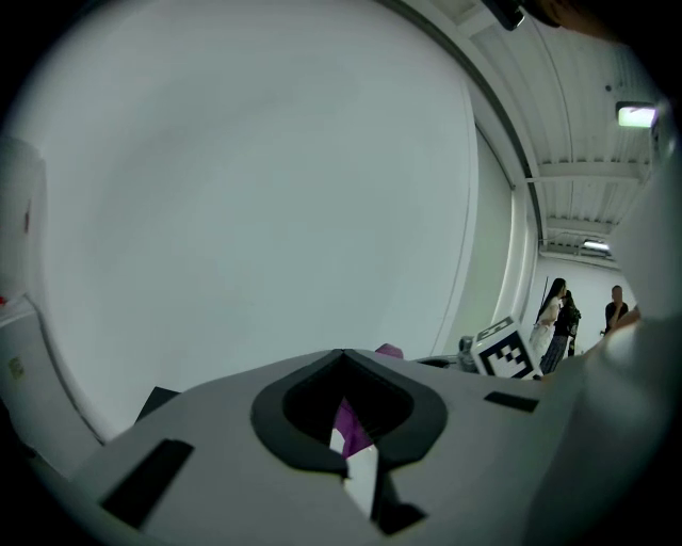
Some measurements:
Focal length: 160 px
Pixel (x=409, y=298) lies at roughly 47.6 centimetres from the camera.
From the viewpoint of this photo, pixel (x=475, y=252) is 88.0 centimetres away.
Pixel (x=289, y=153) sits 27.6 centimetres from the camera.
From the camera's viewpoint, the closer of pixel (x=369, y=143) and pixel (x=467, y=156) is pixel (x=369, y=143).
